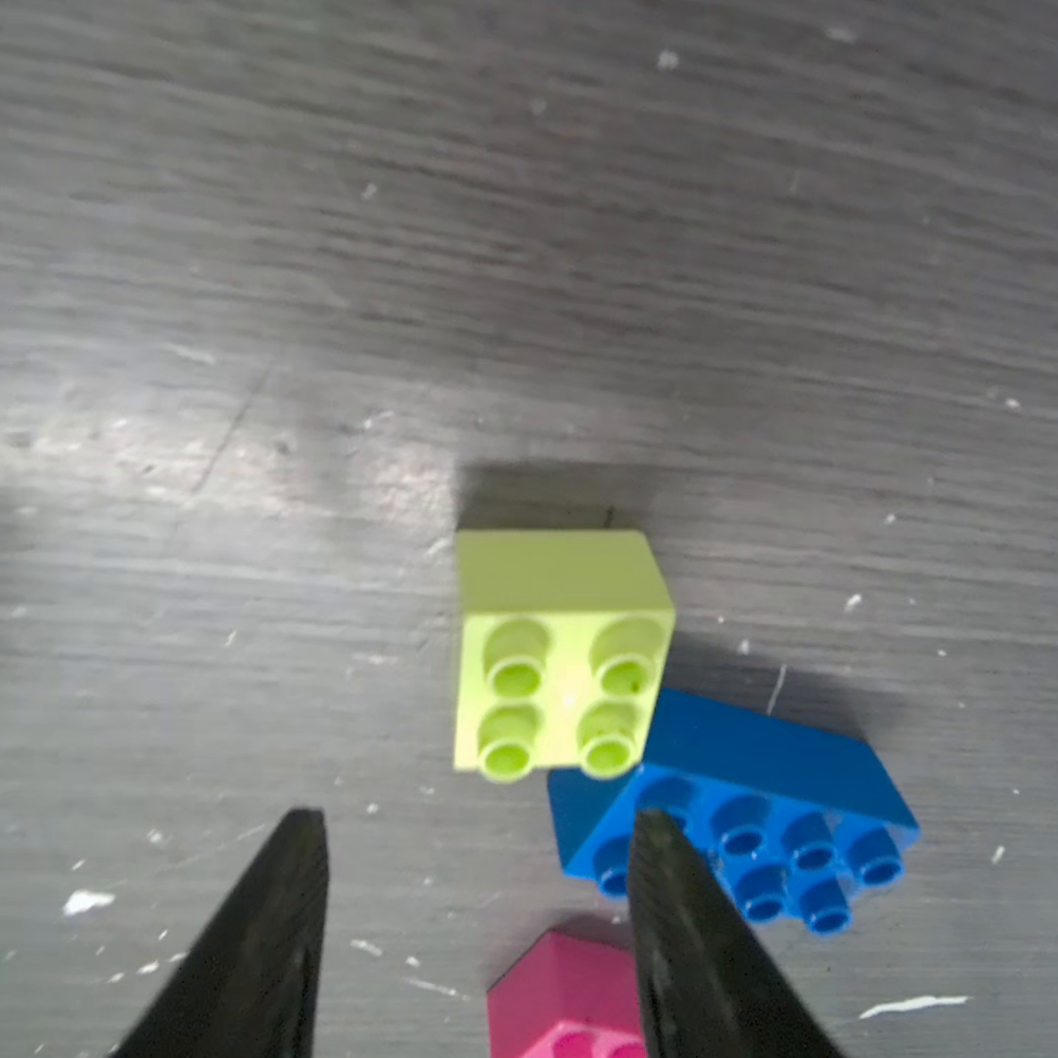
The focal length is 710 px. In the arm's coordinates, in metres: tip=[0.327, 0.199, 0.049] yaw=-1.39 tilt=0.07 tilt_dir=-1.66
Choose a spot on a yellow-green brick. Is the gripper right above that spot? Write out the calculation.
Yellow-green brick: pixel (564, 594)
Spot straight below the gripper: (493, 742)
Gap right in the picture ≈ 0.012 m
Gap up in the picture ≈ 0.019 m
Picture right, in the arm's axes = (cos(yaw), sin(yaw)) = (cos(-1.39), sin(-1.39)) = (0.180, -0.984)
Picture up, in the arm's axes = (-sin(yaw), cos(yaw)) = (0.984, 0.180)
Move = gap right · picture right + gap up · picture up = 0.012 · (0.180, -0.984) + 0.019 · (0.984, 0.180) = (0.021, -0.008) m
Goal = tip + move = (0.327, 0.199) + (0.021, -0.008) = (0.348, 0.191) m
Length of the move = √(0.021² + (-0.008)²) = 0.022 m
Lined up (within 0.02 m)? 0.022 ≥ 0.02, so no
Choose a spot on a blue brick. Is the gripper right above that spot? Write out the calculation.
Blue brick: pixel (789, 806)
Spot straight below the gripper: (493, 742)
Gap right in the picture ≈ 0.055 m
Gap up in the picture ≈ -0.027 m
Picture right, in the arm's axes = (cos(yaw), sin(yaw)) = (cos(-1.39), sin(-1.39)) = (0.180, -0.984)
Picture up, in the arm's axes = (-sin(yaw), cos(yaw)) = (0.984, 0.180)
Move = gap right · picture right + gap up · picture up = 0.055 · (0.180, -0.984) + (-0.027) · (0.984, 0.180) = (-0.017, -0.059) m
Goal = tip + move = (0.327, 0.199) + (-0.017, -0.059) = (0.310, 0.140) m
Length of the move = √((-0.017)² + (-0.059)²) = 0.061 m
Lined up (within 0.02 m)? 0.061 ≥ 0.02, so no
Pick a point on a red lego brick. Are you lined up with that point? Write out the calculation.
Red lego brick: pixel (564, 999)
Spot straight below the gripper: (493, 742)
Gap right in the picture ≈ 0.018 m
Gap up in the picture ≈ -0.098 m
Picture right, in the arm's axes = (cos(yaw), sin(yaw)) = (cos(-1.39), sin(-1.39)) = (0.180, -0.984)
Picture up, in the arm's axes = (-sin(yaw), cos(yaw)) = (0.984, 0.180)
Move = gap right · picture right + gap up · picture up = 0.018 · (0.180, -0.984) + (-0.098) · (0.984, 0.180) = (-0.093, -0.035) m
Goal = tip + move = (0.327, 0.199) + (-0.093, -0.035) = (0.234, 0.164) m
Length of the move = √((-0.093)² + (-0.035)²) = 0.099 m
Lined up (within 0.02 m)? 0.099 ≥ 0.02, so no
